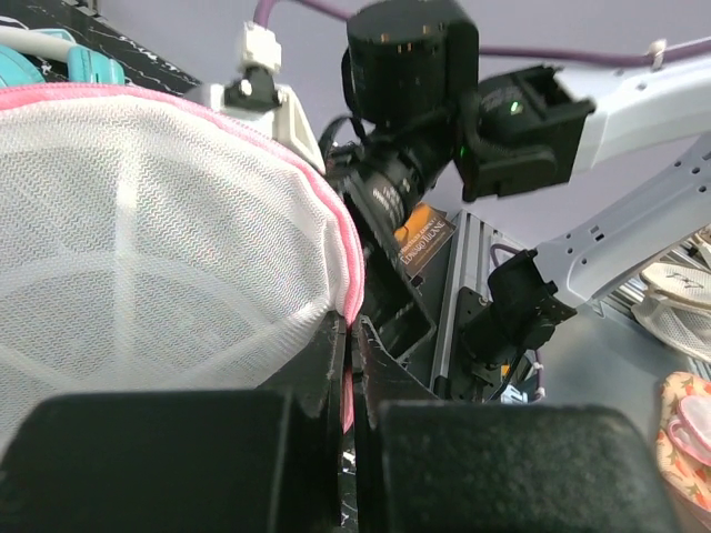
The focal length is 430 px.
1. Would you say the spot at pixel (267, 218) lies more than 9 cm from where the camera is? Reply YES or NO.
YES
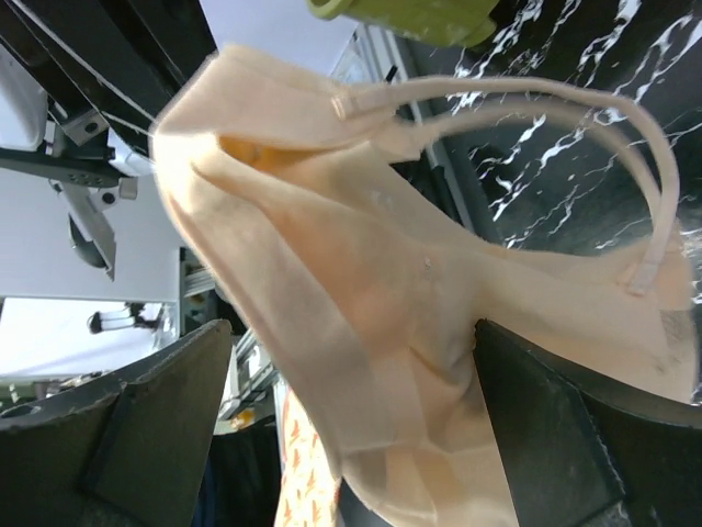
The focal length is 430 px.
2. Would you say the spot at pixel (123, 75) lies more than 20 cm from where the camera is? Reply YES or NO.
NO
